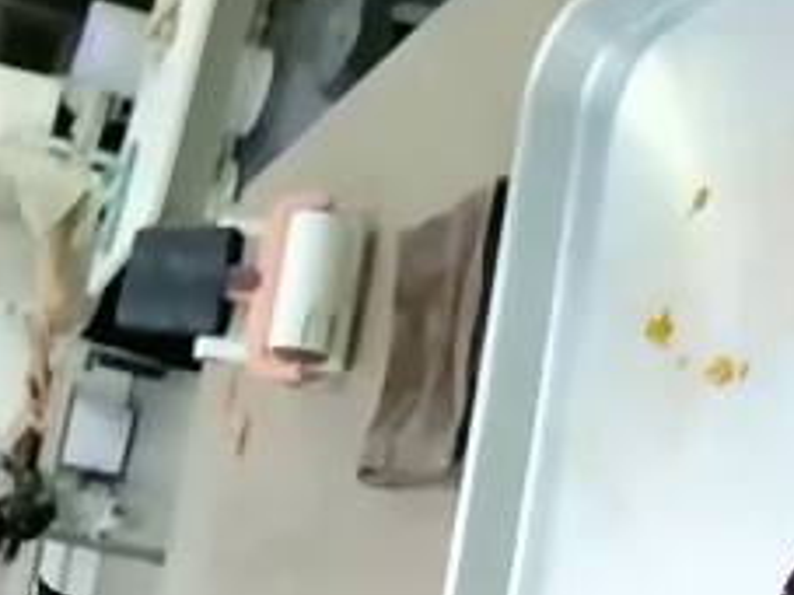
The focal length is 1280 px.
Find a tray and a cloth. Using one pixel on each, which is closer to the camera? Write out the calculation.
Tray: at (739, 134), depth: about 50.5 cm
Cloth: at (442, 257), depth: about 73.6 cm
Comparison: 50.5 < 73.6
Closer to the camera: tray
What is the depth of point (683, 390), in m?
0.494
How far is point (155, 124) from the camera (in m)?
2.235
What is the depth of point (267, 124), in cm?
390.4
